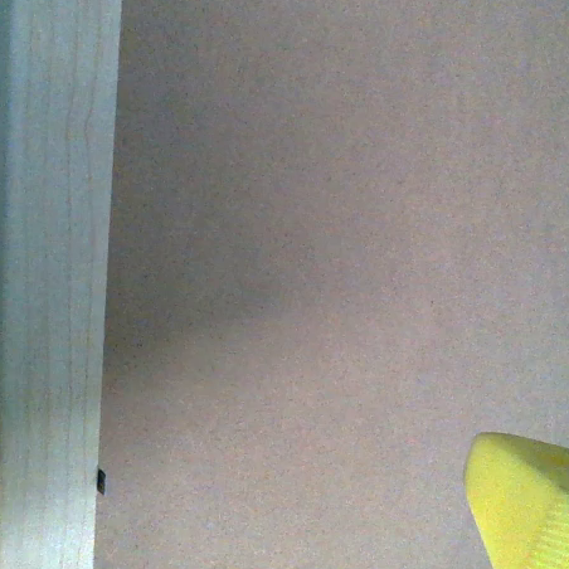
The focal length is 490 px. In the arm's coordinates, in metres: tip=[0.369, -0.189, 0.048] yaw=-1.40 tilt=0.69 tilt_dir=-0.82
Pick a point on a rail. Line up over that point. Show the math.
Rail: at (52, 280)
Spot straight below the gripper: (145, 403)
Error right in the image ≈ -0.027 m
Error up in the image ≈ 0.034 m
Image right, in the arm's axes = (cos(yaw), sin(yaw)) = (cos(-1.40), sin(-1.40)) = (0.170, -0.985)
Image up, in the arm's axes = (-sin(yaw), cos(yaw)) = (0.985, 0.170)
Move = error right · image right + error up · image up = -0.027 · (0.170, -0.985) + 0.034 · (0.985, 0.170) = (0.029, 0.032) m
Target = tip + move = (0.369, -0.189) + (0.029, 0.032) = (0.398, -0.157) m
Distance to move = √(0.029² + 0.032²) = 0.043 m
Lined up already (within 0.02 m)? 0.043 ≥ 0.02, so no
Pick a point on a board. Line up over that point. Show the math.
Board: at (353, 228)
Spot straight below the gripper: (145, 403)
Error right in the image ≈ 0.070 m
Error up in the image ≈ 0.042 m
Image right, in the arm's axes = (cos(yaw), sin(yaw)) = (cos(-1.40), sin(-1.40)) = (0.170, -0.985)
Image up, in the arm's axes = (-sin(yaw), cos(yaw)) = (0.985, 0.170)
Move = error right · image right + error up · image up = 0.070 · (0.170, -0.985) + 0.042 · (0.985, 0.170) = (0.053, -0.062) m
Target = tip + move = (0.369, -0.189) + (0.053, -0.062) = (0.422, -0.251) m
Distance to move = √(0.053² + (-0.062)²) = 0.082 m
Lined up already (within 0.02 m)? 0.082 ≥ 0.02, so no
